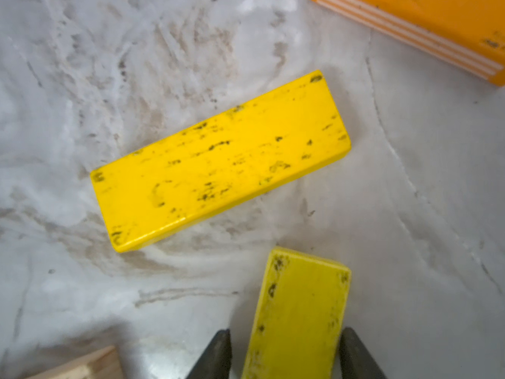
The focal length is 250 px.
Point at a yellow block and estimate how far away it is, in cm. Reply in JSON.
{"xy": [261, 144], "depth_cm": 9.0}
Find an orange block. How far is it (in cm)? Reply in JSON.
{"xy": [476, 19], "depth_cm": 9.1}
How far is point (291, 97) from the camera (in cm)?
9.1
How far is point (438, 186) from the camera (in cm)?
10.0
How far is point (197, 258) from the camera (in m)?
0.101
